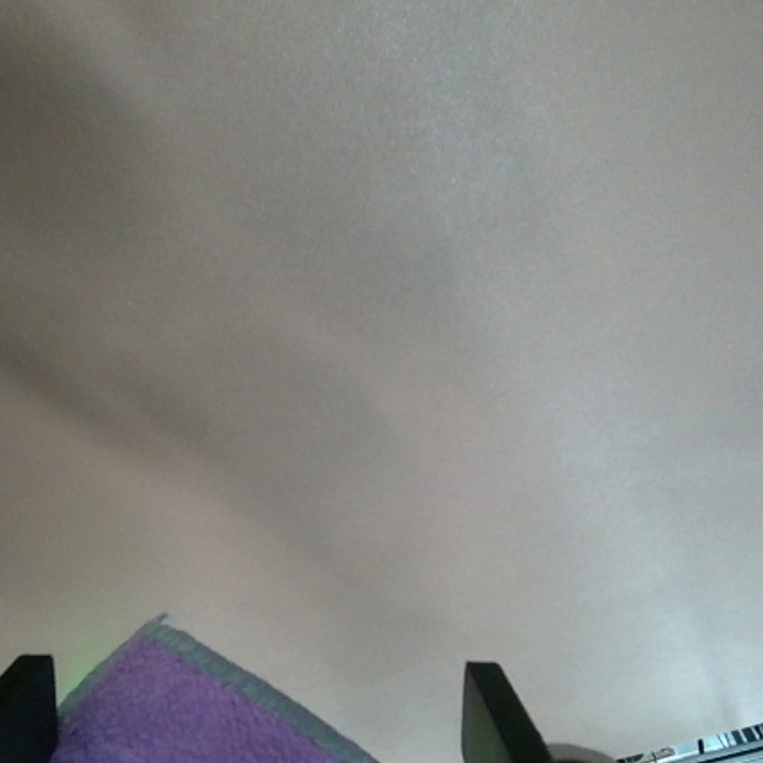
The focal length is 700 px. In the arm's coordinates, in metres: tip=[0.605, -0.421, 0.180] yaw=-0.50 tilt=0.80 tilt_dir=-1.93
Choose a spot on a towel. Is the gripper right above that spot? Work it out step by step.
Towel: pixel (184, 758)
Where the gripper would land: (208, 246)
Offset right in the picture ≈ -0.017 m
Offset up in the picture ≈ 0.010 m (as if seen from straight overhead; perspective puts the point's pixel below the landing spot)
Picture right, in the arm's axes = (cos(yaw), sin(yaw)) = (cos(-0.50), sin(-0.50)) = (0.878, -0.479)
Picture up, in the arm's axes = (-sin(yaw), cos(yaw)) = (0.479, 0.878)
Move = offset right × picture right + offset up × picture up = -0.017 × (0.878, -0.479) + 0.010 × (0.479, 0.878) = (-0.010, 0.017) m
Target = tip + move = (0.605, -0.421) + (-0.010, 0.017) = (0.595, -0.404) m
Length of the move = √((-0.010)² + 0.017²) = 0.01972 m
Lined up (within 0.02 m)? 0.01972 < 0.02, so yes
